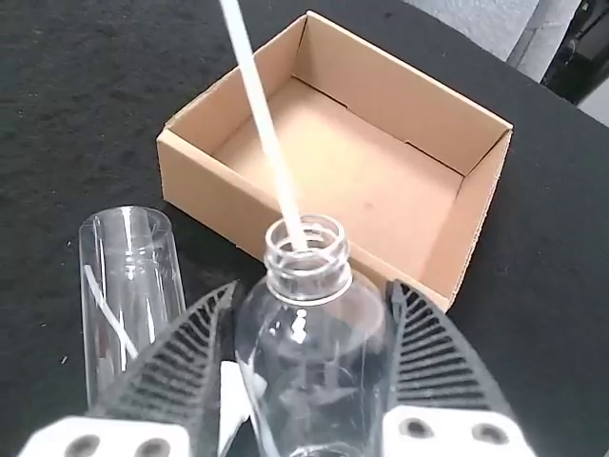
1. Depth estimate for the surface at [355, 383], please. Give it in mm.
Somewhere near 106mm.
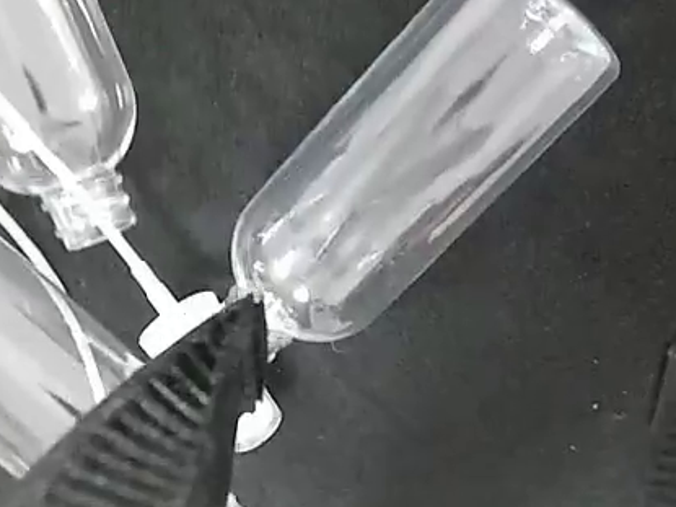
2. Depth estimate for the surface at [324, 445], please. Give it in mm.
Somewhere near 217mm.
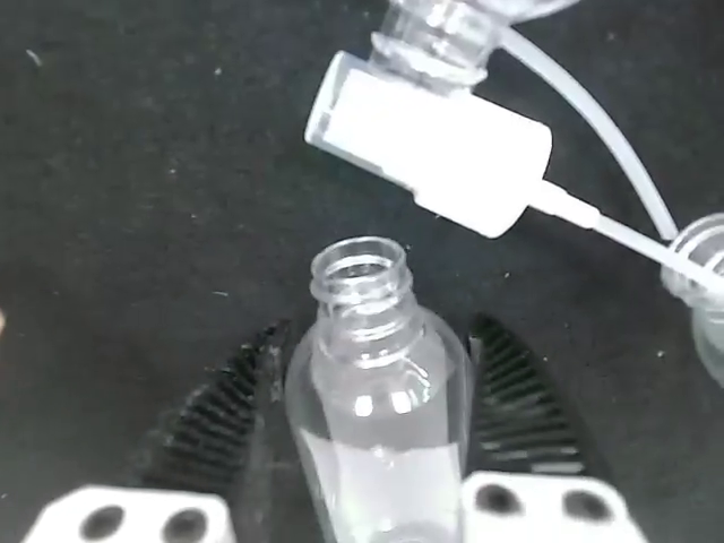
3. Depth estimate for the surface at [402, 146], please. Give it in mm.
Somewhere near 96mm.
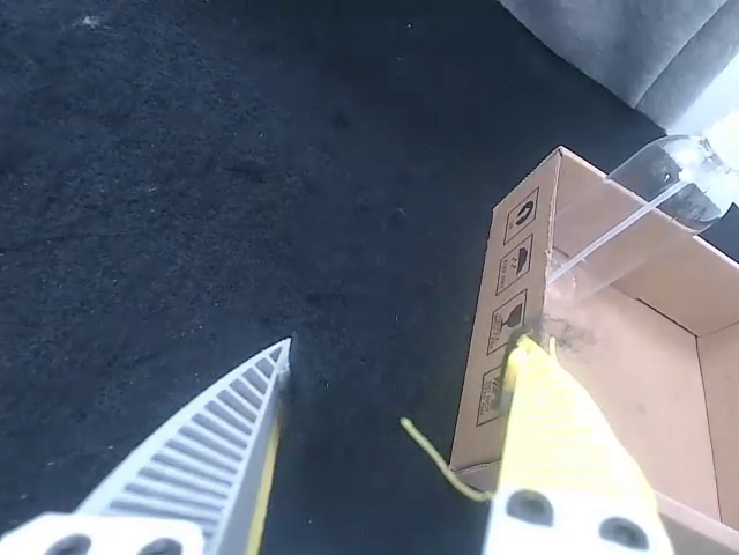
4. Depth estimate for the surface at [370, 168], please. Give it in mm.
Somewhere near 271mm.
